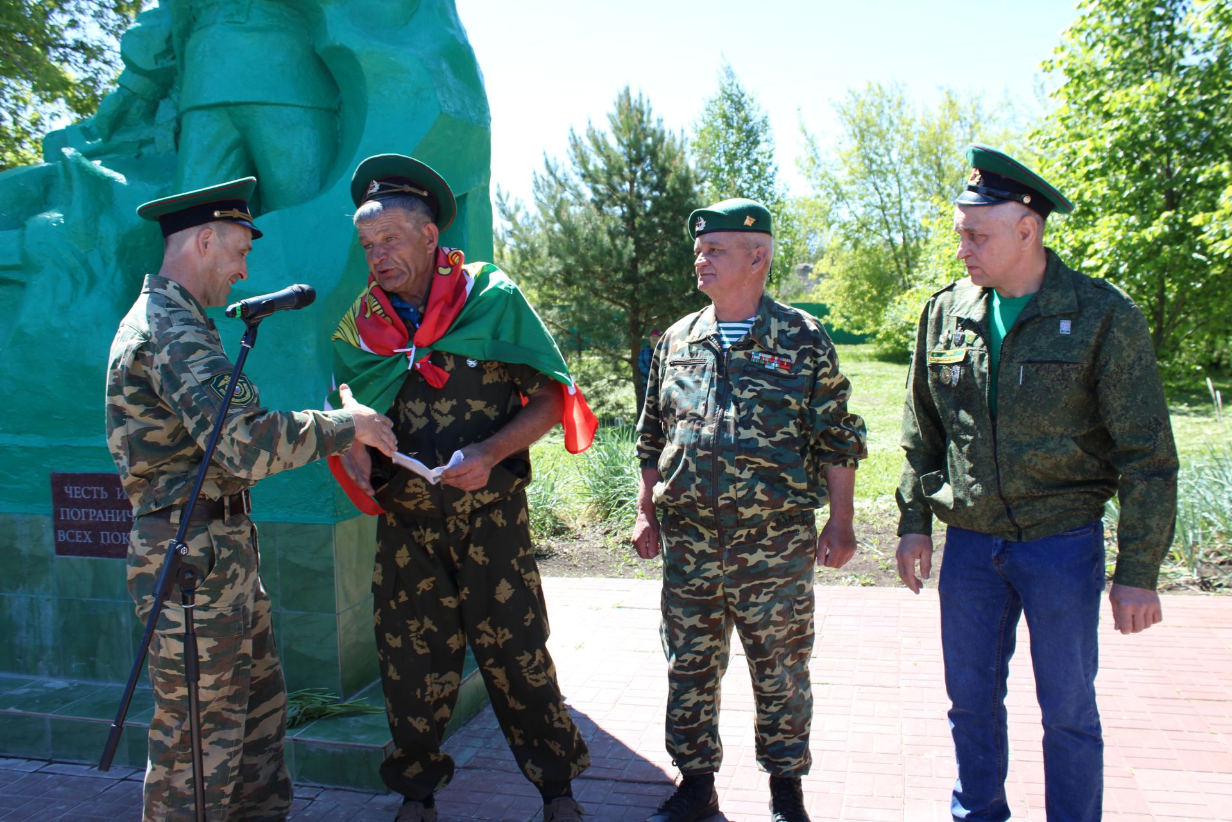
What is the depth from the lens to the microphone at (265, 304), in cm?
235.2
